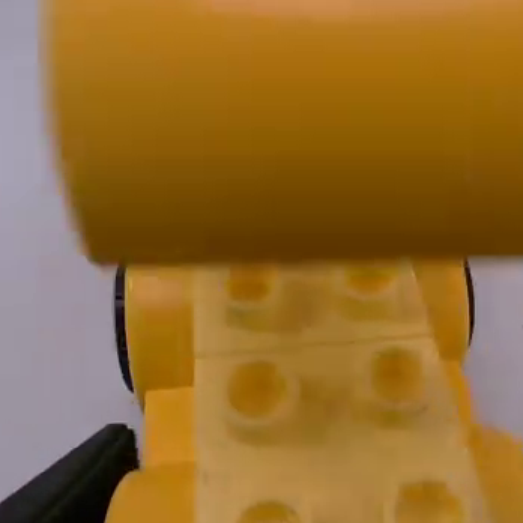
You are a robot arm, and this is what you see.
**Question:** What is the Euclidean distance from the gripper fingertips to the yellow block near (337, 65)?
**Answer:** I'd put it at 7.5 cm.

